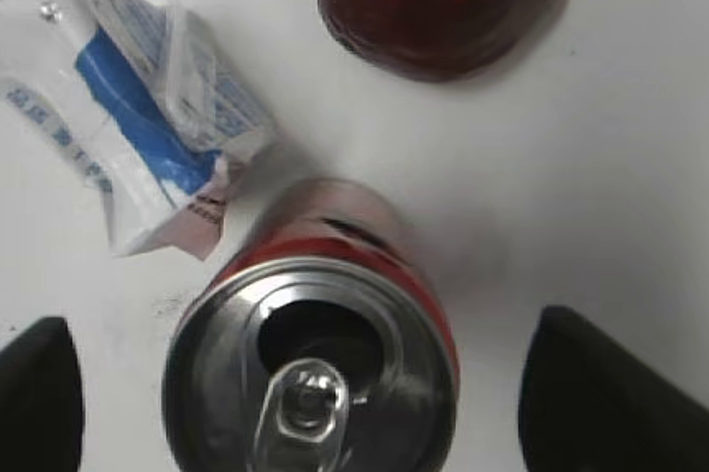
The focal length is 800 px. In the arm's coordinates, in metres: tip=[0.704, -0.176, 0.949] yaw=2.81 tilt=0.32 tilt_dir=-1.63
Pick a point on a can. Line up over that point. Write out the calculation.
Can: at (311, 380)
Where the gripper would land: (314, 335)
Offset right in the image: about 0.000 m
Offset up in the image: about -0.009 m
Image right, in the arm's axes = (cos(yaw), sin(yaw)) = (cos(2.81), sin(2.81)) = (-0.946, 0.326)
Image up, in the arm's axes = (-sin(yaw), cos(yaw)) = (-0.326, -0.946)
Move = offset right * image right + offset up * image up = 0.000 * (-0.946, 0.326) + (-0.009) * (-0.326, -0.946) = (0.003, 0.009) m
Goal = tip + move = (0.704, -0.176) + (0.003, 0.009) = (0.707, -0.167) m
Distance to move = sqrt(0.003^2 + 0.009^2) = 0.009 m
Lined up to begin with (within 0.02 m)? 0.009 < 0.02, so yes
